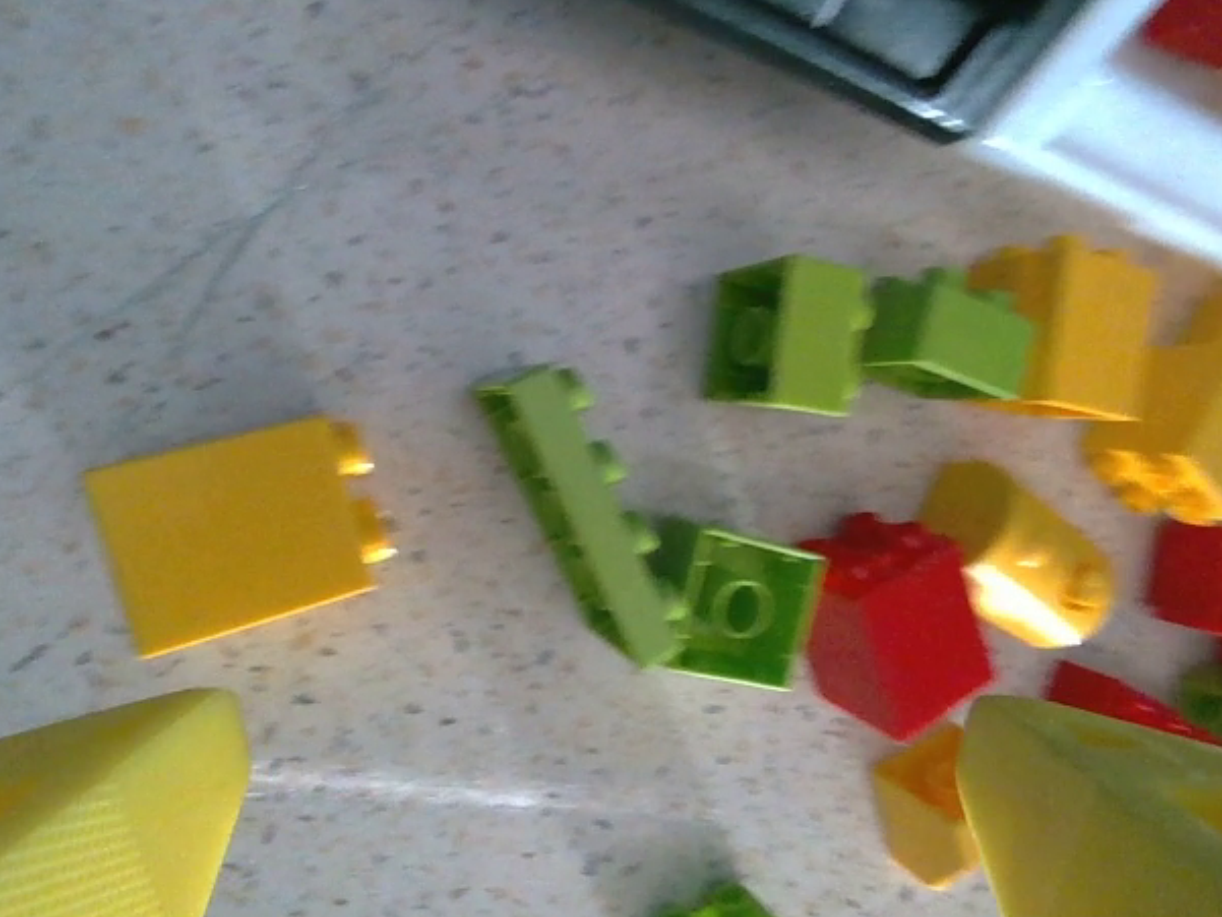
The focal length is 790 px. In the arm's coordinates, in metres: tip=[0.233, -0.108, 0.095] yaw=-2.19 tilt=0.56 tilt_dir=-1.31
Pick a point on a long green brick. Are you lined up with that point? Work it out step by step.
Long green brick: pixel (580, 513)
Going straight down, the gripper lands at: (455, 581)
Offset right in the image ≈ 0.018 m
Offset up in the image ≈ 0.018 m
Image right, in the arm's axes = (cos(yaw), sin(yaw)) = (cos(-2.19), sin(-2.19)) = (-0.580, -0.814)
Image up, in the arm's axes = (-sin(yaw), cos(yaw)) = (0.814, -0.580)
Move = offset right · image right + offset up · image up = 0.018 · (-0.580, -0.814) + 0.018 · (0.814, -0.580) = (0.004, -0.025) m
New position = tip + move = (0.233, -0.108) + (0.004, -0.025) = (0.237, -0.133) m
Length of the move = √(0.004² + (-0.025)²) = 0.025 m
Lined up (within 0.02 m)? 0.025 ≥ 0.02, so no
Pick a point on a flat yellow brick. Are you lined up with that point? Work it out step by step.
Flat yellow brick: pixel (236, 529)
Going straight down, the gripper lands at: (455, 581)
Offset right in the image ≈ -0.042 m
Offset up in the image ≈ 0.018 m
Image right, in the arm's axes = (cos(yaw), sin(yaw)) = (cos(-2.19), sin(-2.19)) = (-0.580, -0.814)
Image up, in the arm's axes = (-sin(yaw), cos(yaw)) = (0.814, -0.580)
Move = offset right · image right + offset up · image up = -0.042 · (-0.580, -0.814) + 0.018 · (0.814, -0.580) = (0.039, 0.024) m
New position = tip + move = (0.233, -0.108) + (0.039, 0.024) = (0.272, -0.084) m
Length of the move = √(0.039² + 0.024²) = 0.046 m
Lined up (within 0.02 m)? 0.046 ≥ 0.02, so no
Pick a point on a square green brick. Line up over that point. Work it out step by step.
Square green brick: pixel (743, 600)
Going straight down, the gripper lands at: (455, 581)
Offset right in the image ≈ 0.061 m
Offset up in the image ≈ -0.005 m
Image right, in the arm's axes = (cos(yaw), sin(yaw)) = (cos(-2.19), sin(-2.19)) = (-0.580, -0.814)
Image up, in the arm's axes = (-sin(yaw), cos(yaw)) = (0.814, -0.580)
Move = offset right · image right + offset up · image up = 0.061 · (-0.580, -0.814) + (-0.005) · (0.814, -0.580) = (-0.039, -0.047) m
New position = tip + move = (0.233, -0.108) + (-0.039, -0.047) = (0.194, -0.155) m
Length of the move = √((-0.039)² + (-0.047)²) = 0.061 m
Lined up before moving (within 0.02 m)? 0.061 ≥ 0.02, so no
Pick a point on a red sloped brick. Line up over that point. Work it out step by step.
Red sloped brick: pixel (897, 617)
Going straight down, the gripper lands at: (455, 581)
Offset right in the image ≈ 0.094 m
Offset up in the image ≈ -0.009 m
Image right, in the arm's axes = (cos(yaw), sin(yaw)) = (cos(-2.19), sin(-2.19)) = (-0.580, -0.814)
Image up, in the arm's axes = (-sin(yaw), cos(yaw)) = (0.814, -0.580)
Move = offset right · image right + offset up · image up = 0.094 · (-0.580, -0.814) + (-0.009) · (0.814, -0.580) = (-0.062, -0.071) m
New position = tip + move = (0.233, -0.108) + (-0.062, -0.071) = (0.171, -0.179) m
Length of the move = √((-0.062)² + (-0.071)²) = 0.094 m
Lined up before moving (within 0.02 m)? 0.094 ≥ 0.02, so no
